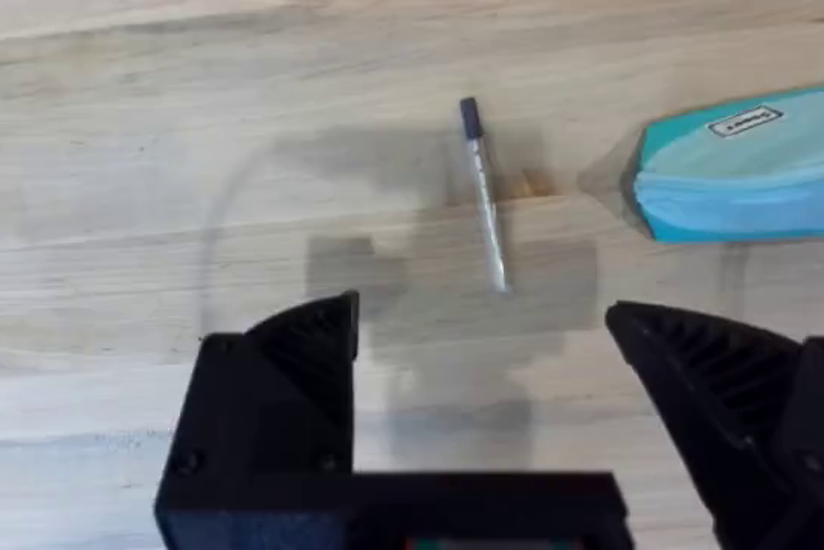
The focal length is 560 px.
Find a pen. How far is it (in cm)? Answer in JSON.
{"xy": [470, 107], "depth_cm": 34.9}
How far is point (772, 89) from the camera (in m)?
0.35
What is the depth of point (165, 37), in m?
0.36
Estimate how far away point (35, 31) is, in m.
0.36
